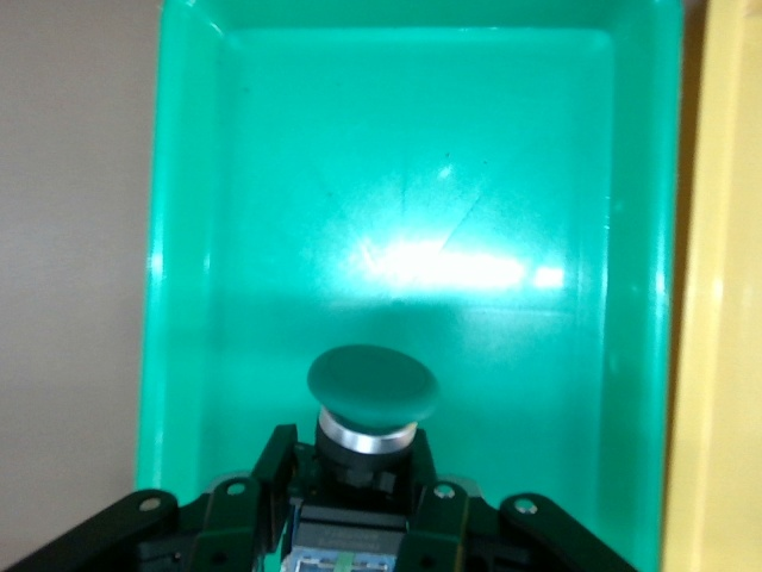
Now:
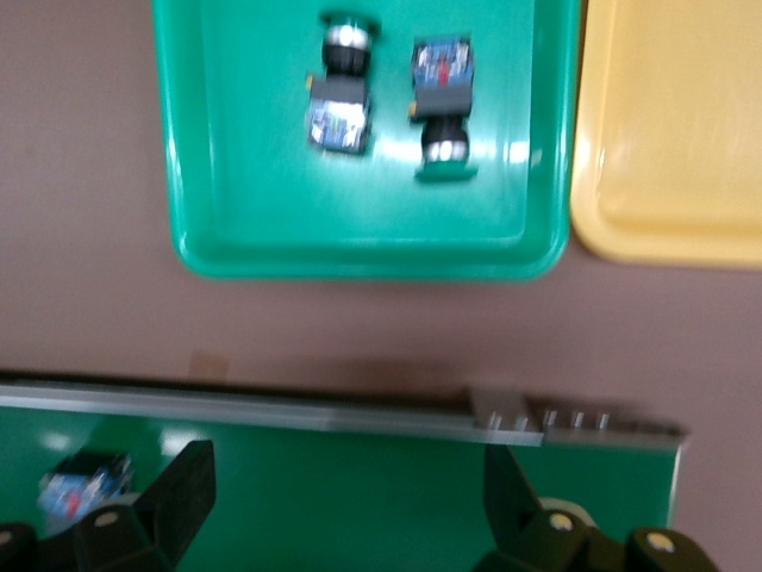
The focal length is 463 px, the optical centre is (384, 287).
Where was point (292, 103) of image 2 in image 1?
[309, 396]
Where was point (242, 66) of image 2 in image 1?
[252, 347]
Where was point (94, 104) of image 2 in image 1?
[66, 370]
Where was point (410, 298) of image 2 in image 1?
out of view
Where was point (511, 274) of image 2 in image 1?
out of view
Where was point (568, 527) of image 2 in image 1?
on the gripper
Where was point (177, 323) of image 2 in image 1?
out of view
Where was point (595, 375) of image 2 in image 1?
out of view
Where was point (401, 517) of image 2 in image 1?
out of view
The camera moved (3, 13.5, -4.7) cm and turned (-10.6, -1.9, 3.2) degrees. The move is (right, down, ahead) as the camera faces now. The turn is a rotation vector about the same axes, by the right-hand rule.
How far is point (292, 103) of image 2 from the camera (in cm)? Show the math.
Match in image 1: (309, 396)
Lens distortion: small
With the camera's turn undone = (309, 396) rotated by (10.6, 1.9, -3.2) degrees = (330, 312)
Shift in y = 312 − 103 = 209 px
Pixels from centre = 312 − 287 = 25 px
Depth = (focal length × move down − pixels from centre × move ahead) ÷ shift = (463 × 13.5 − 25 × (-4.7)) ÷ 209 = (6250.5 − (-117.5)) ÷ 209 = 6368 ÷ 209 = 30.5 cm
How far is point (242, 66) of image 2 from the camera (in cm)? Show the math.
Match in image 1: (252, 347)
Lens distortion: small
With the camera's turn undone = (252, 347) rotated by (10.6, 1.9, -3.2) degrees = (271, 268)
Shift in y = 268 − 66 = 202 px
Pixels from centre = 268 − 287 = -19 px
Depth = (focal length × move down − pixels from centre × move ahead) ÷ shift = (463 × 13.5 − (-19) × (-4.7)) ÷ 202 = (6250.5 − 89.3) ÷ 202 = 6161.2 ÷ 202 = 30.5 cm
